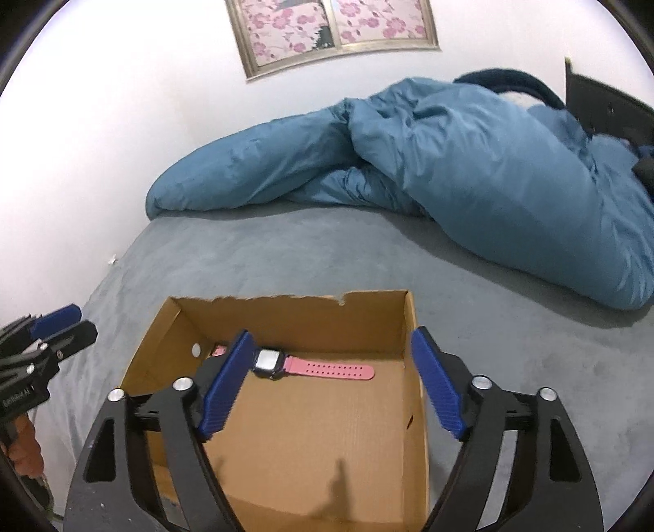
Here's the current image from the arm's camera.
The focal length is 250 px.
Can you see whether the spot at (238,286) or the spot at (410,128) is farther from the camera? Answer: the spot at (238,286)
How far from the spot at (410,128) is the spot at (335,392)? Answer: 15.3 inches
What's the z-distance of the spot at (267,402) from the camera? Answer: 10.5 inches
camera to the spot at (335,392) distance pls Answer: 10.5 inches
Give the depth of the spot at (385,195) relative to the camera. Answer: 20.3 inches
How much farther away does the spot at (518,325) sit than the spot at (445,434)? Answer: 2.7 inches
